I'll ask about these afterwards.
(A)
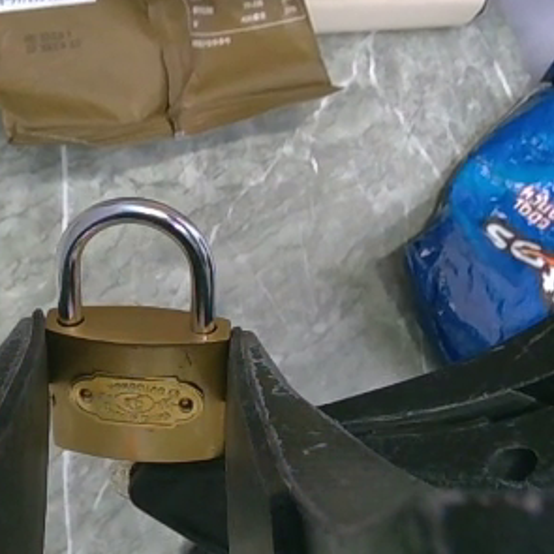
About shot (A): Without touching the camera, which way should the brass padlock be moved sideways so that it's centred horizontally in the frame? right
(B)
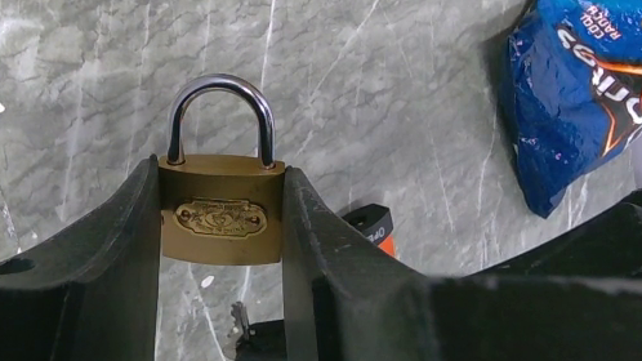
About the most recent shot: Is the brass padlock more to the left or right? left
